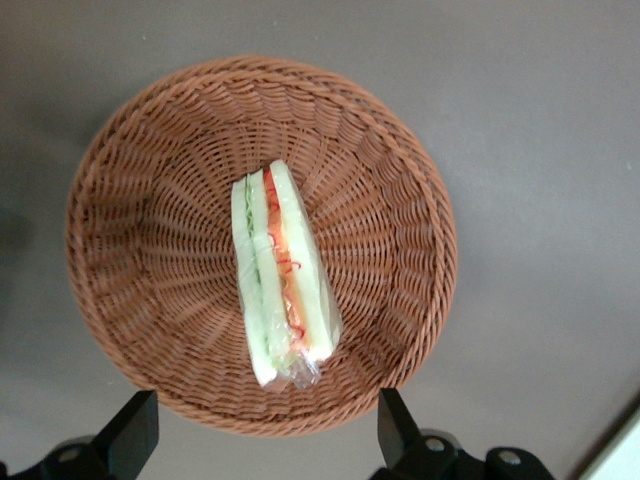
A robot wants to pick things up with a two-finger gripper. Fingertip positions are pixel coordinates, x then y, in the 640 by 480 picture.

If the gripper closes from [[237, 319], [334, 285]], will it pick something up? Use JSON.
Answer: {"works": true}

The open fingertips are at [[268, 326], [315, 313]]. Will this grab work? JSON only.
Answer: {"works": false, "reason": "too_narrow"}

